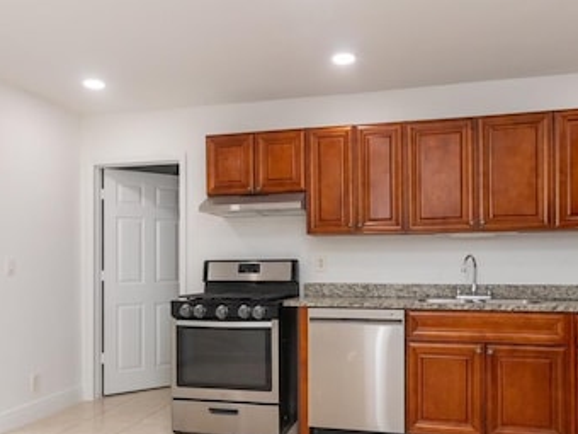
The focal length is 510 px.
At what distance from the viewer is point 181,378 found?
3.41 m

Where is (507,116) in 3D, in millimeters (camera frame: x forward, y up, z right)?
(3327, 632, 1405)

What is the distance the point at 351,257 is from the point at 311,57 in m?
1.46

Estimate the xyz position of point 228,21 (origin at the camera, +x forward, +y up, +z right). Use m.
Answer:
(2.77, 1.01, -0.31)

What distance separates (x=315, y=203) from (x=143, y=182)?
1.90 meters

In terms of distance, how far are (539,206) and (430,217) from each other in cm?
67

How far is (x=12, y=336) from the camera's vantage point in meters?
3.59

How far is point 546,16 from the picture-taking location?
8.89ft

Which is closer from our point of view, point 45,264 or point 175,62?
point 175,62

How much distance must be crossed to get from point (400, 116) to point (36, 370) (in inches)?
131

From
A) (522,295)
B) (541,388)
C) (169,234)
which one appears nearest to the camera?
(541,388)

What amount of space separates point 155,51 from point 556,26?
2.26m

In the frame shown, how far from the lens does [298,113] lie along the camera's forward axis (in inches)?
158

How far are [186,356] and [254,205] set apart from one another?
1.15 metres

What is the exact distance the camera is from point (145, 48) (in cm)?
311

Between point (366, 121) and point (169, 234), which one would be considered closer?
point (366, 121)

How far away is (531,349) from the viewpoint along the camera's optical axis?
2939mm

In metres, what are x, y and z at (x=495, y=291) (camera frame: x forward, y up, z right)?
(3.53, -0.54, 1.46)

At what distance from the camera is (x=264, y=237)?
403 cm

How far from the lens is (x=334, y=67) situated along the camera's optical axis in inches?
134

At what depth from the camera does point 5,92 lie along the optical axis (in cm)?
369

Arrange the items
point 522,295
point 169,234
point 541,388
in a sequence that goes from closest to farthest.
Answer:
point 541,388
point 522,295
point 169,234

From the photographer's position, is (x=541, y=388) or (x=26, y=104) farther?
(x=26, y=104)
